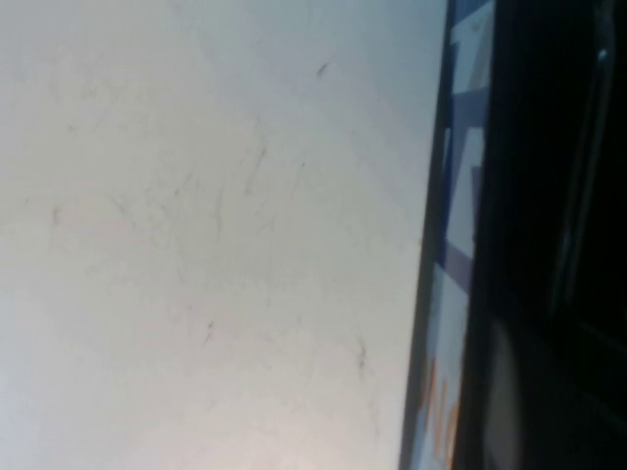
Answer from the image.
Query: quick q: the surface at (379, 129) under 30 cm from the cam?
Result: yes
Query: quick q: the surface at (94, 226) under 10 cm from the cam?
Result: no
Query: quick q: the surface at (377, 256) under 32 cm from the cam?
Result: yes
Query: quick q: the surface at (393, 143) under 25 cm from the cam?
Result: yes
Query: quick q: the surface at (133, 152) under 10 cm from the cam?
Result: no
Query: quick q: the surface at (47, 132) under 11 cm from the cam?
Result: no
